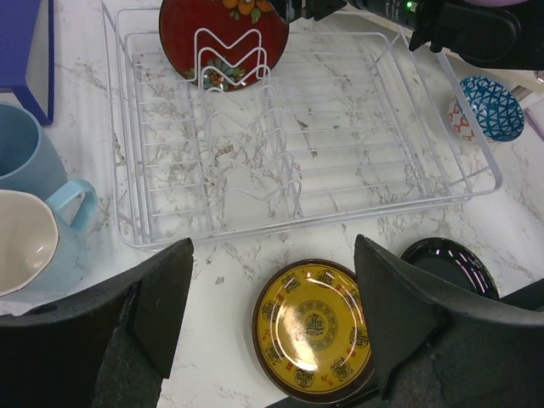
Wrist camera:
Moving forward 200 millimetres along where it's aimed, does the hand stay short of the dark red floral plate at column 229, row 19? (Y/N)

Y

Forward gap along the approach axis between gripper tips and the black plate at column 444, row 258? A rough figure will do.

I'd say 140 millimetres.

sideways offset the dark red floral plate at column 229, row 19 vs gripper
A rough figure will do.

I'd say 53 millimetres to the left.

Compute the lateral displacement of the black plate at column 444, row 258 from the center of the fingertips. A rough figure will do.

It comes to 221 millimetres to the right.

